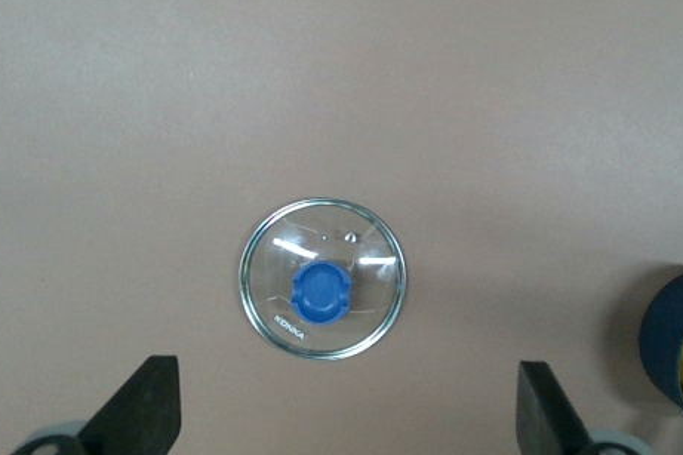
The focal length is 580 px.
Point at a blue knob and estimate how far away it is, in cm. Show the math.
Pixel: (323, 285)
Endpoints: (321, 261), (321, 323)
Size in pixels = 323 − 261 = 62 px
Actual size ≈ 5.9 cm
Distance = focal length × actual size ÷ size in pixels = 580 × 5.9 ÷ 62 = 55.2 cm
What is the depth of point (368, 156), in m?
0.60
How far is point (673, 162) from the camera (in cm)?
62.7
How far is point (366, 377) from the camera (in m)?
0.61
